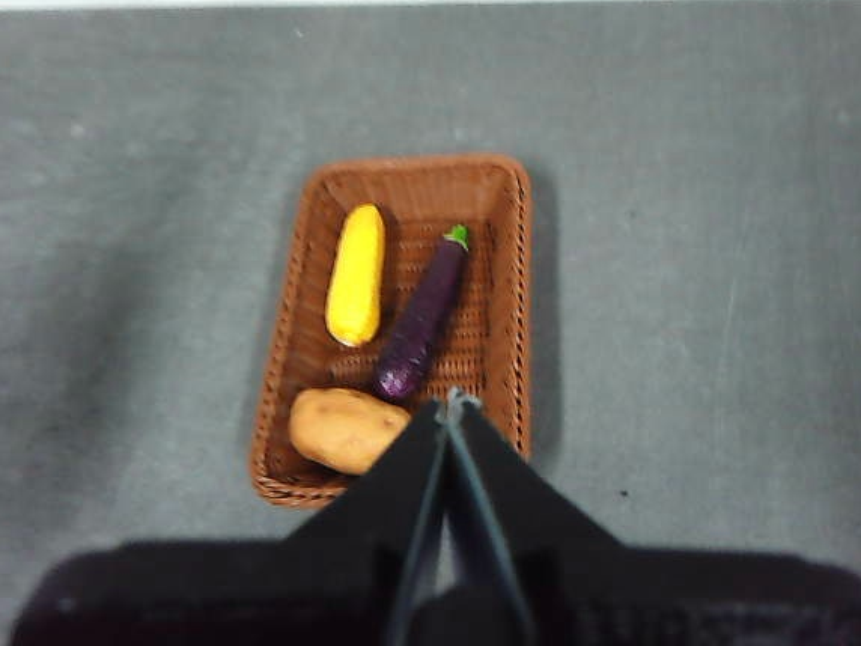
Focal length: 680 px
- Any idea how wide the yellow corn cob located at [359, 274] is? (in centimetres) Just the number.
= 4
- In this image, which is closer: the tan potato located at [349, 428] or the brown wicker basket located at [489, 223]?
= tan potato
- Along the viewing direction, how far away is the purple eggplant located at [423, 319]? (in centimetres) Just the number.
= 52
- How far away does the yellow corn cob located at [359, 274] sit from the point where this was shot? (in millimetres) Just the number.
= 541
